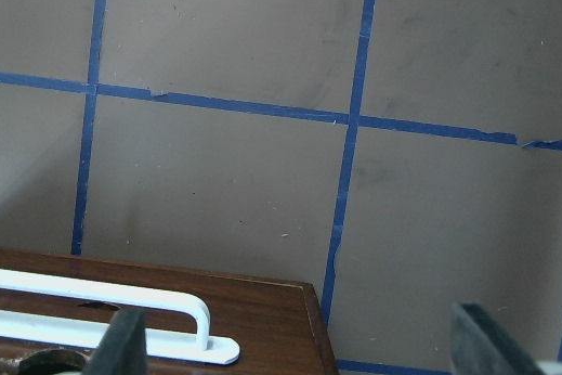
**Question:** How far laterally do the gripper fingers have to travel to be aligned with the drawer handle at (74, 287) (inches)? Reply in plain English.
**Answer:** Best guess: 5.0 inches left.

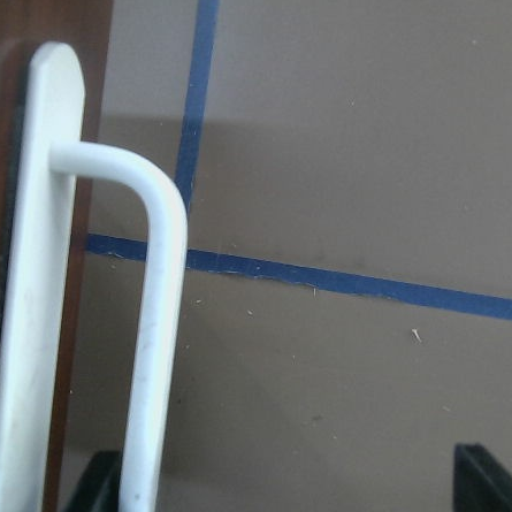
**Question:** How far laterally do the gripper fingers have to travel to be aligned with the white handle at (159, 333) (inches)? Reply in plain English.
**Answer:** Best guess: 1.2 inches left.

